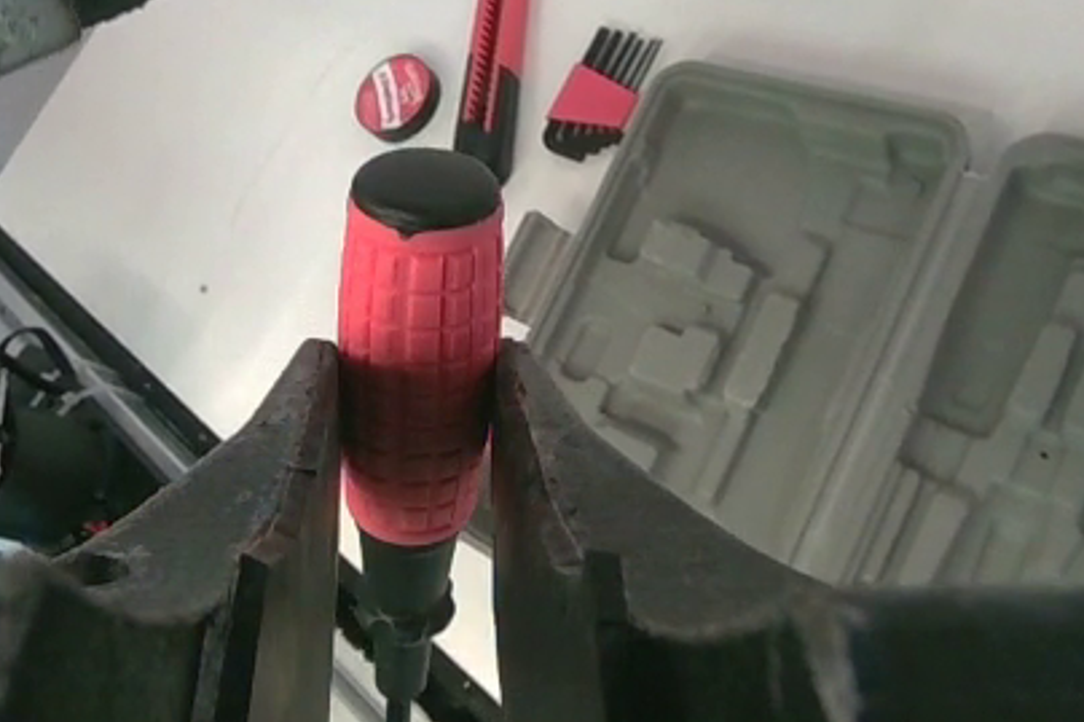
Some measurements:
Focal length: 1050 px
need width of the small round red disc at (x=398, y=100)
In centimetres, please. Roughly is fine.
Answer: 4 centimetres.
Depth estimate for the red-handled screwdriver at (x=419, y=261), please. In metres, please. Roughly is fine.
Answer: 0.13 metres.
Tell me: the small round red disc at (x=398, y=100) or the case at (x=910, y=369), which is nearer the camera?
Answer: The case.
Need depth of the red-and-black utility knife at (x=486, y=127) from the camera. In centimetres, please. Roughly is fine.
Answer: 46 centimetres.
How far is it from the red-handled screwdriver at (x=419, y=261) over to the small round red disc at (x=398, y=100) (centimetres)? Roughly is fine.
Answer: 38 centimetres.
